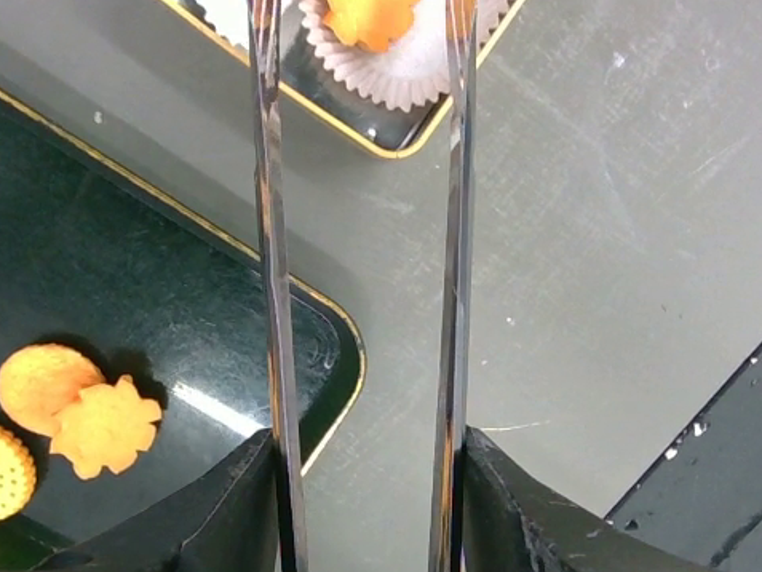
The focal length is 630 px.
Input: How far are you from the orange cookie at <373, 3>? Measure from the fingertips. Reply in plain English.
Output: 0.151 m away.
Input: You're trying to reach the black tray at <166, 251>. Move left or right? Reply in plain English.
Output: Left, as far as I can tell.
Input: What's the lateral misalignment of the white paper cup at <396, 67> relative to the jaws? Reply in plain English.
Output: My estimate is 0.009 m right.
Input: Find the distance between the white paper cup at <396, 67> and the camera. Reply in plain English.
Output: Somewhere near 0.222 m.
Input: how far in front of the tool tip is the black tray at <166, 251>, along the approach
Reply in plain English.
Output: Close to 0.113 m.
